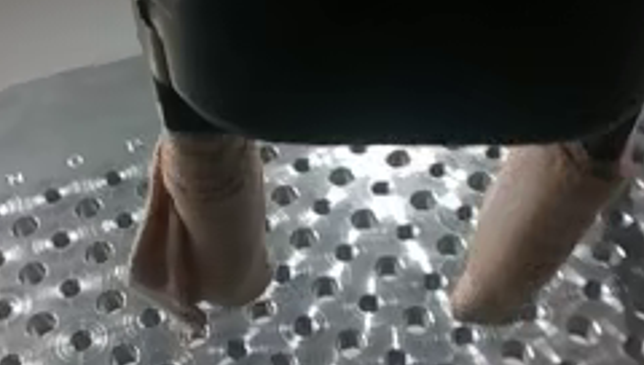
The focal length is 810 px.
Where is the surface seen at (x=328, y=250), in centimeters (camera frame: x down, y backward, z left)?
(2.1, -24.5, -0.2)

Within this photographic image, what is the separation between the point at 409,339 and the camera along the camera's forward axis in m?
0.223

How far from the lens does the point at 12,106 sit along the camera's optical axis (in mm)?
301

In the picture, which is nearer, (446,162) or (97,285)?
(97,285)

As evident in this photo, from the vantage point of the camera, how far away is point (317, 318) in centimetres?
23.0

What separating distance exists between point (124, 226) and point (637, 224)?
15.8 cm

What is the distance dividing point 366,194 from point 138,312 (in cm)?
7.9

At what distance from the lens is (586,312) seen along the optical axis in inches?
8.83

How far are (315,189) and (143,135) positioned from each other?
0.067 metres

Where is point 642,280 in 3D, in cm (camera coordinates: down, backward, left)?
(2.8, -23.0, -9.1)

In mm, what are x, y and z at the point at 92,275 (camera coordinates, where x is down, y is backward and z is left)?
(28, -246, 69)

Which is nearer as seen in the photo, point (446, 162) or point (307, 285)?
point (307, 285)

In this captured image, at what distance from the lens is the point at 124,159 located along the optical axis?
0.278 metres

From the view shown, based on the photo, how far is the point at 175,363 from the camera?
0.733 ft

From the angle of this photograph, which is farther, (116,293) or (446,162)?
(446,162)

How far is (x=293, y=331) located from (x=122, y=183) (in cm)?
8.3

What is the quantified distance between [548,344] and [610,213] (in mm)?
52

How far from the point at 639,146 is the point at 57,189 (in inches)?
7.51

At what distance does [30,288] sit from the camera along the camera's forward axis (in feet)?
0.801

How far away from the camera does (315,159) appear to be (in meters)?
0.272

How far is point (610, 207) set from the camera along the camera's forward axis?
0.814 ft
